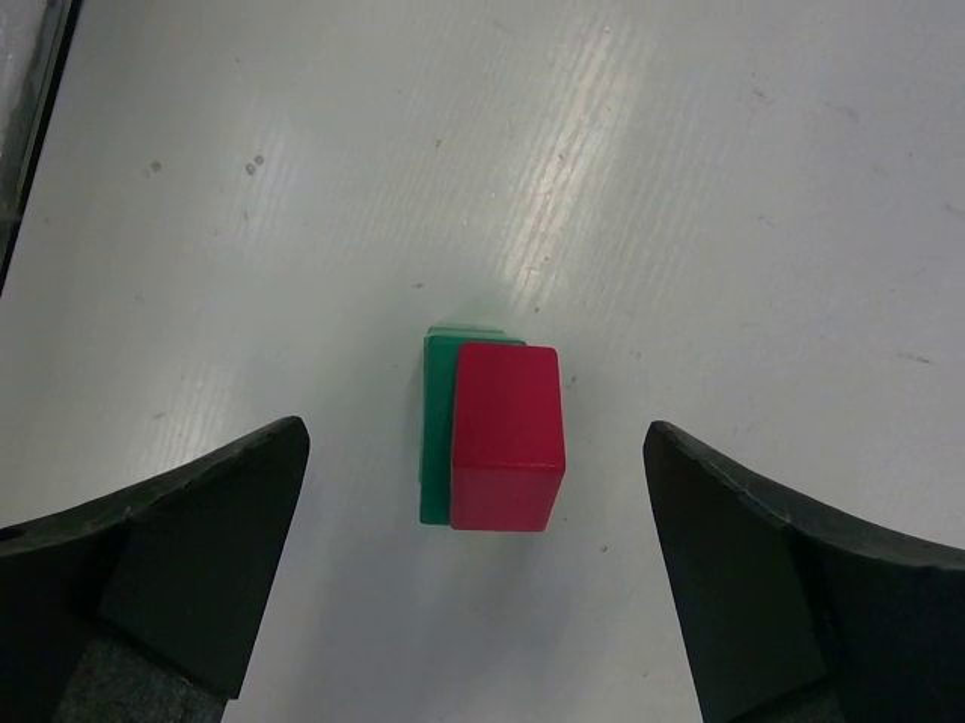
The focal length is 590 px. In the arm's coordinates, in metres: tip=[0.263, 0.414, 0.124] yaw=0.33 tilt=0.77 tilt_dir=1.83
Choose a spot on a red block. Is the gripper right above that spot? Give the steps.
Red block: pixel (507, 425)
Where the gripper would land: (472, 427)
Gap right in the image ≈ 0.009 m
Gap up in the image ≈ 0.000 m
Image right, in the arm's axes = (cos(yaw), sin(yaw)) = (cos(0.33), sin(0.33)) = (0.946, 0.324)
Image up, in the arm's axes = (-sin(yaw), cos(yaw)) = (-0.324, 0.946)
Move = gap right × image right + gap up × image up = 0.009 × (0.946, 0.324) + 0.000 × (-0.324, 0.946) = (0.009, 0.003) m
New position = tip + move = (0.263, 0.414) + (0.009, 0.003) = (0.272, 0.417) m
Distance to move = √(0.009² + 0.003²) = 0.009 m
Lined up (within 0.02 m)? 0.009 < 0.02, so yes
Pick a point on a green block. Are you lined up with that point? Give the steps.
Green block: pixel (444, 339)
Where the gripper would land: (472, 427)
Gap right in the image ≈ -0.008 m
Gap up in the image ≈ 0.021 m
Image right, in the arm's axes = (cos(yaw), sin(yaw)) = (cos(0.33), sin(0.33)) = (0.946, 0.324)
Image up, in the arm's axes = (-sin(yaw), cos(yaw)) = (-0.324, 0.946)
Move = gap right × image right + gap up × image up = -0.008 × (0.946, 0.324) + 0.021 × (-0.324, 0.946) = (-0.014, 0.017) m
New position = tip + move = (0.263, 0.414) + (-0.014, 0.017) = (0.249, 0.431) m
Distance to move = √((-0.014)² + 0.017²) = 0.022 m
Lined up (within 0.02 m)? 0.022 ≥ 0.02, so no
